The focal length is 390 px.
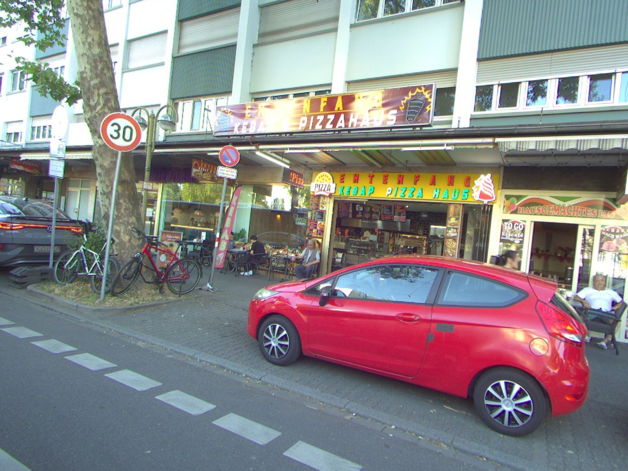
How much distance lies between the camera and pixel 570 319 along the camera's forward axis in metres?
3.38

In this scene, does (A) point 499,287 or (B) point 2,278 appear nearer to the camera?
(A) point 499,287

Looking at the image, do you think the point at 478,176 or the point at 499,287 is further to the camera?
the point at 478,176

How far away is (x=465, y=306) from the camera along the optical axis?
12.1 ft

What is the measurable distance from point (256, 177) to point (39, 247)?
20.3ft

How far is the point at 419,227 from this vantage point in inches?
614

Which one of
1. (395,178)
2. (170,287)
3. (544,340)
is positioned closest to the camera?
(544,340)

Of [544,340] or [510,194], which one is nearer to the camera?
[544,340]

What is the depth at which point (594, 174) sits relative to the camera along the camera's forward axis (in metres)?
7.88

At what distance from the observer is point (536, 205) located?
835cm

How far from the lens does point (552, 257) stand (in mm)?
12722

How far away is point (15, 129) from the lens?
21.8 m

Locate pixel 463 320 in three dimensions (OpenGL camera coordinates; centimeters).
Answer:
(141, -77, -362)

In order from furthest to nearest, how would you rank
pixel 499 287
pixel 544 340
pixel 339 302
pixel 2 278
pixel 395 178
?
pixel 395 178, pixel 2 278, pixel 339 302, pixel 499 287, pixel 544 340

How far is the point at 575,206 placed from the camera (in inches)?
315

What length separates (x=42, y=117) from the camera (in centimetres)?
1968

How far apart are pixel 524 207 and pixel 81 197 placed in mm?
18060

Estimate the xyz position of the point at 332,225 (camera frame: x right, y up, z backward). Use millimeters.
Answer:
(540, 277, -11066)

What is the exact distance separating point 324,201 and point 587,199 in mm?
6285

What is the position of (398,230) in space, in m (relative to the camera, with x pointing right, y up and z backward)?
(3.34, 0.20, -15.16)

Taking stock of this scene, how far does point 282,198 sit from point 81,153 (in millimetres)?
7571

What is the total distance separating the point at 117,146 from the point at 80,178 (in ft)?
45.3

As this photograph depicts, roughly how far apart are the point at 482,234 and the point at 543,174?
2.56 meters
